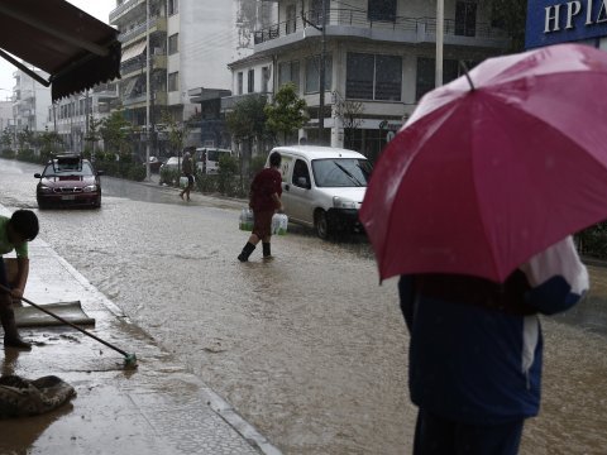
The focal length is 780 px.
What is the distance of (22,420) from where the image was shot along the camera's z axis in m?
4.88

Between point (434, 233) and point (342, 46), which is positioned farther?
point (342, 46)

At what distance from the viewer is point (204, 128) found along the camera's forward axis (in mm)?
54051

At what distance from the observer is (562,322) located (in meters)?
8.54

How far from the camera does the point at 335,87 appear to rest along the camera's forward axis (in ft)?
119

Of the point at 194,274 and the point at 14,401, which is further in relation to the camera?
the point at 194,274

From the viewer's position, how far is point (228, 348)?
7.16 metres

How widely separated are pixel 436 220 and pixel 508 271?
0.29 metres

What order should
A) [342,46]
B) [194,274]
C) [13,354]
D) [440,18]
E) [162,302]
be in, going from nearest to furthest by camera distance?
[13,354] → [162,302] → [194,274] → [440,18] → [342,46]

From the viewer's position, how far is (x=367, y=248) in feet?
49.0

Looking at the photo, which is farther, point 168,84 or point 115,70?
point 168,84

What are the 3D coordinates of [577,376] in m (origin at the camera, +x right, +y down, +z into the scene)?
(2.23, 1.21, 6.37)

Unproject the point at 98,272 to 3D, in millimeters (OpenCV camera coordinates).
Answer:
(-3005, 656, 11417)

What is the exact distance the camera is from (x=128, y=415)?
4994mm

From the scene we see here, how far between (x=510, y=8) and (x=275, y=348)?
104 feet

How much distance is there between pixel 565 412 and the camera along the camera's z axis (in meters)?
5.41

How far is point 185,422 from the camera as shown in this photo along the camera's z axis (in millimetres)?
4909

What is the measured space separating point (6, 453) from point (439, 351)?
2851 millimetres

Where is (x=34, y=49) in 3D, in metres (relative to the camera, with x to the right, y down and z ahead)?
(-2.72, -1.80, 7.91)

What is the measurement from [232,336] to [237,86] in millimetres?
43089

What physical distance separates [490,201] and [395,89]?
35496 millimetres

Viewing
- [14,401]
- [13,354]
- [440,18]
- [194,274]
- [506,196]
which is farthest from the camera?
[440,18]

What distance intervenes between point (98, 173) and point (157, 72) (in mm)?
41038
